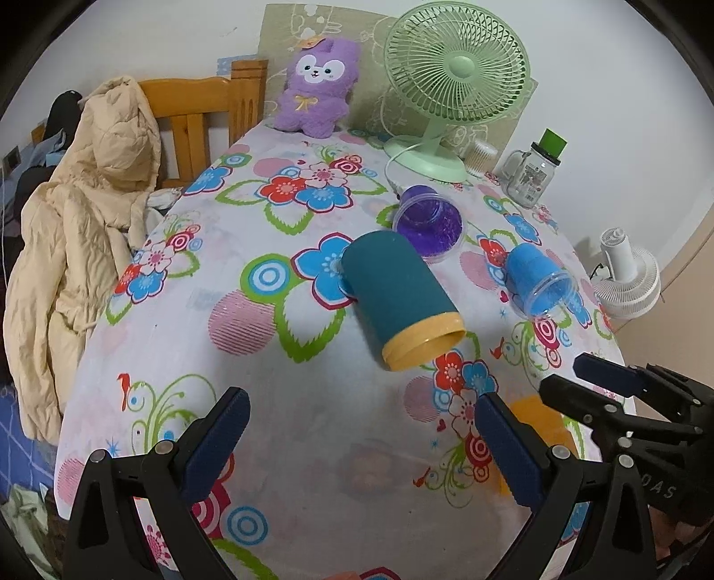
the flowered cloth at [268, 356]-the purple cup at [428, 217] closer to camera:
flowered cloth
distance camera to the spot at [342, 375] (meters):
0.201
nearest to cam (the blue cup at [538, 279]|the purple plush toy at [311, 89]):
blue cup
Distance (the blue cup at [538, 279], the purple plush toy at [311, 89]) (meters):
0.468
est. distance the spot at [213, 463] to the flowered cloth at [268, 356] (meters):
0.124
